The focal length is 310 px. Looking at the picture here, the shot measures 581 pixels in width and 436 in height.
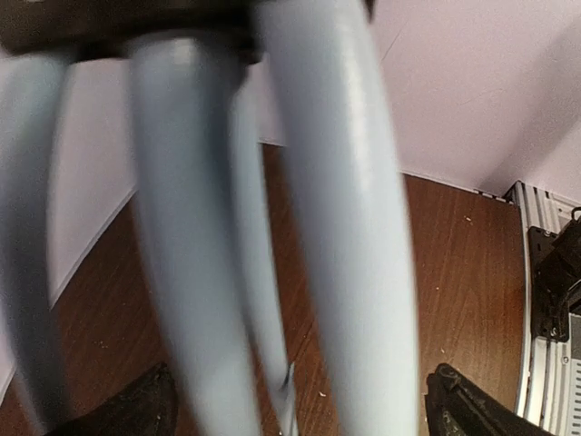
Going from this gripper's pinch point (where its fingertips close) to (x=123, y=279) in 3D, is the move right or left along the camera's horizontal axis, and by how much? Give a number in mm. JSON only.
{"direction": "left", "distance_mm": 277}

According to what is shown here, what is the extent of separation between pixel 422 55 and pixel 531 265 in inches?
14.61

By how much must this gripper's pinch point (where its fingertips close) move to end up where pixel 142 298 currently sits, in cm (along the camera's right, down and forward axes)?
(-23.1, 5.2, 31.2)

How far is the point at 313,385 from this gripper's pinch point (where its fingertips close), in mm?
267

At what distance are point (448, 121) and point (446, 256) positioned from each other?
0.790 ft

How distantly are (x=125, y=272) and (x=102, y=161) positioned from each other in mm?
215

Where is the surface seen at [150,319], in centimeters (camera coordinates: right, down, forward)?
(-20.9, 13.0, 38.5)

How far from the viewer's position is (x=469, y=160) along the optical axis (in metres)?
0.510

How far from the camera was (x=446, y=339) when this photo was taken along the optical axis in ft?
1.119

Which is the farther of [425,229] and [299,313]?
[425,229]

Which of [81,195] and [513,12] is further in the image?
[81,195]

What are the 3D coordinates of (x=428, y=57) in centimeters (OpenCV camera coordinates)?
(20.4, -26.6, 40.1)

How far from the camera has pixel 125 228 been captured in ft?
1.607

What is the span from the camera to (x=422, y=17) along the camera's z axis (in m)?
0.354

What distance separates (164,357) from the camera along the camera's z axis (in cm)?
35.2

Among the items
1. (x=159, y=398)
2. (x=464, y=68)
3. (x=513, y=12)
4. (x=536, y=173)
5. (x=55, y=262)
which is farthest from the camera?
(x=536, y=173)

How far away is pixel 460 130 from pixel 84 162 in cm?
66.7

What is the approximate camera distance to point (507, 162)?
0.476 metres

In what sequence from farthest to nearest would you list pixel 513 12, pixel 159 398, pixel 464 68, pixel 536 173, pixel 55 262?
pixel 536 173 → pixel 55 262 → pixel 464 68 → pixel 513 12 → pixel 159 398

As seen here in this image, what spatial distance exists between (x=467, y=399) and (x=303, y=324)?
317 mm

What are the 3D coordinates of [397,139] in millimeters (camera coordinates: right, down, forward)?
(188, -167, 546)

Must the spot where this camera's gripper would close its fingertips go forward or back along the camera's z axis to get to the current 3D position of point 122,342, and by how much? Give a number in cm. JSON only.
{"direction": "forward", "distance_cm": 27.0}

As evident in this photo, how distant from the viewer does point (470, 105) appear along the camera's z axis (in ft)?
1.413

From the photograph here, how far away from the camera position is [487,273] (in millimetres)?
389

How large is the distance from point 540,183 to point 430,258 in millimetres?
323

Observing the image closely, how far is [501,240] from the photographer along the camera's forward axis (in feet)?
1.383

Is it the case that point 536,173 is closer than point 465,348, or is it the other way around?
point 465,348
